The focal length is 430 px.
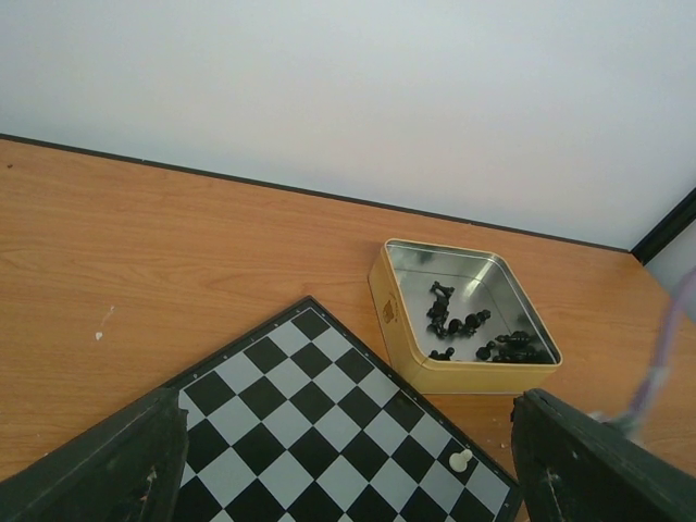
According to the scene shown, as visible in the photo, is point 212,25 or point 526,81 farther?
point 526,81

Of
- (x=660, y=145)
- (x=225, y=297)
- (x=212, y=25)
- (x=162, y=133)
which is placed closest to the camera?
(x=225, y=297)

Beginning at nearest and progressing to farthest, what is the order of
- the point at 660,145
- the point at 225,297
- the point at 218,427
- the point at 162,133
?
1. the point at 218,427
2. the point at 225,297
3. the point at 162,133
4. the point at 660,145

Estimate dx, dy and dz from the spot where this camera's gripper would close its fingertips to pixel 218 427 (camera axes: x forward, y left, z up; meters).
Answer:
(0.243, 0.102, -0.098)

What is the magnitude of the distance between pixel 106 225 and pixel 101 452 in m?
0.48

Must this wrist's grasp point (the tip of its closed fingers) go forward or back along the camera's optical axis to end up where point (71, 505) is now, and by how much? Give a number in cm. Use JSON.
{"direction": "back", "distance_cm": 4.2}

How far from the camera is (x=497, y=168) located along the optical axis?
70.5 cm

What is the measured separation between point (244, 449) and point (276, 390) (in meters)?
0.06

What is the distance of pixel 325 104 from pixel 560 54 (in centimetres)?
33.2

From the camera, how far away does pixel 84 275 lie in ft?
1.39

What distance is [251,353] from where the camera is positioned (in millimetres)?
397

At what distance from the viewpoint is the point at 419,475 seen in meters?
0.36

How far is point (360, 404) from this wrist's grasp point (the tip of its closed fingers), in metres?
0.32

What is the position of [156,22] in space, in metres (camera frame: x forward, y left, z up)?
(0.496, 0.222, 0.283)

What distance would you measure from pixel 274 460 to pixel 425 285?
12.34 inches

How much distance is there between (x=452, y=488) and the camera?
0.36 meters

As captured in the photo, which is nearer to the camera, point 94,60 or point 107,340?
point 107,340

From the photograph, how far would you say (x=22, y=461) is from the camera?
297 millimetres

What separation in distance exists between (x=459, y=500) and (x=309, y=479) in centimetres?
13.0

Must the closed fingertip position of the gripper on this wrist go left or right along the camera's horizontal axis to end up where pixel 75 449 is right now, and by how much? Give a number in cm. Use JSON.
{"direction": "left", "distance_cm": 4.2}

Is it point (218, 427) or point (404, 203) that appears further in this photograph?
point (404, 203)

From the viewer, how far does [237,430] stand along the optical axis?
34.2 centimetres

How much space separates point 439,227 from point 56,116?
57.2 cm

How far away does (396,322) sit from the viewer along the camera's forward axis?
0.46 metres

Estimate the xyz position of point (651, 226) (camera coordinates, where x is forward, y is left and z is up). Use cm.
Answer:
(85.4, -62.4, 7.2)

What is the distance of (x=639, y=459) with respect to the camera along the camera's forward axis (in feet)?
0.20

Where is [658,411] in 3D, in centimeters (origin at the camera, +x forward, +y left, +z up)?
(53.3, -39.8, -18.9)
